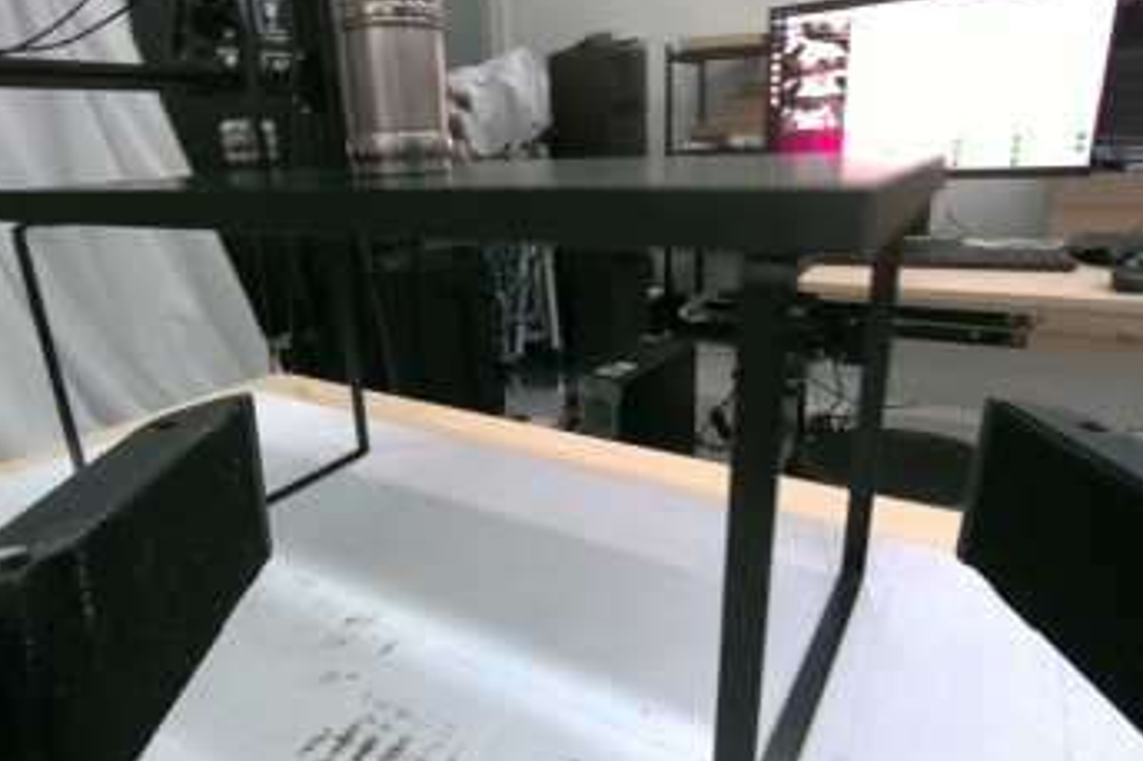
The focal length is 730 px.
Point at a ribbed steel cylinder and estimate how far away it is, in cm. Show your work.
Location: (390, 18)
Edge pixels: (344, 79), (443, 74)
Size in the image = sqrt((443 - 344)**2 + (79 - 74)**2) = 99 px
Actual size ~ 3.8 cm
Depth = focal length * actual size / size in the image = 730 * 3.8 / 99 = 28.0 cm
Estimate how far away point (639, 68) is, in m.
2.436
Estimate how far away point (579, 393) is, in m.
1.807
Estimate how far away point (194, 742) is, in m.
0.294
